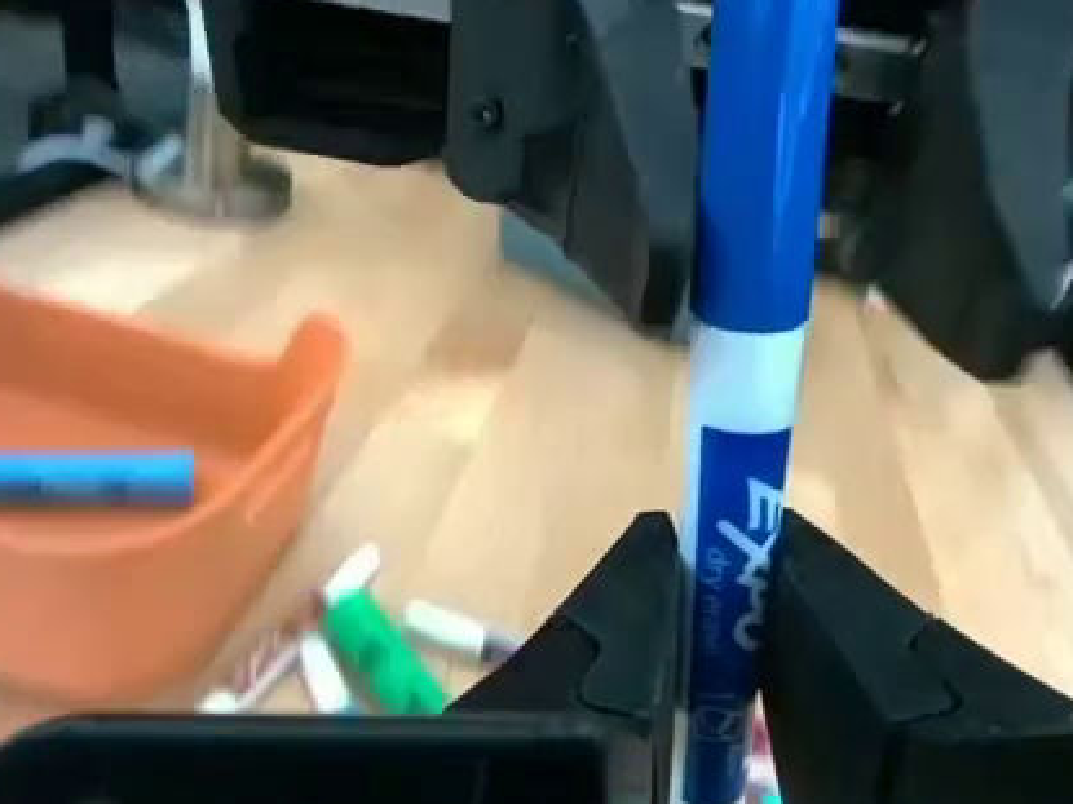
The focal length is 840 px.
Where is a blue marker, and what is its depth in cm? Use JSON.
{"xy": [753, 161], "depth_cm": 7.8}
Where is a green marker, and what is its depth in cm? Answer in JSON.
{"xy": [363, 634], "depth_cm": 28.1}
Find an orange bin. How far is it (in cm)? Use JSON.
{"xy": [76, 601], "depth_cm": 20.8}
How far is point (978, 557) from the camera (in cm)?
44.3
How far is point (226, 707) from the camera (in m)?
0.255
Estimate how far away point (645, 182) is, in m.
0.094
